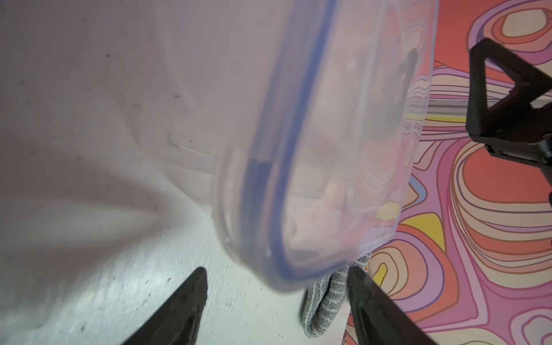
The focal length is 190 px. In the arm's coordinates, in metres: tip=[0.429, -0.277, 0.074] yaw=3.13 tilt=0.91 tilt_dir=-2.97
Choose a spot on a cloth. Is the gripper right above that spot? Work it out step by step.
Cloth: pixel (324, 301)
Going straight down, the gripper lands at: (210, 233)
Offset right in the image ≈ 0.143 m
Offset up in the image ≈ -0.176 m
Image right, in the arm's axes = (cos(yaw), sin(yaw)) = (cos(3.13), sin(3.13)) = (-1.000, 0.012)
Image up, in the arm's axes = (-sin(yaw), cos(yaw)) = (-0.012, -1.000)
Move = offset right × image right + offset up × image up = 0.143 × (-1.000, 0.012) + (-0.176) × (-0.012, -1.000) = (-0.141, 0.178) m
New position = tip + move = (0.429, -0.277) + (-0.141, 0.178) = (0.288, -0.099) m
Distance to move = √((-0.141)² + 0.178²) = 0.227 m
Lined up (within 0.02 m)? 0.227 ≥ 0.02, so no
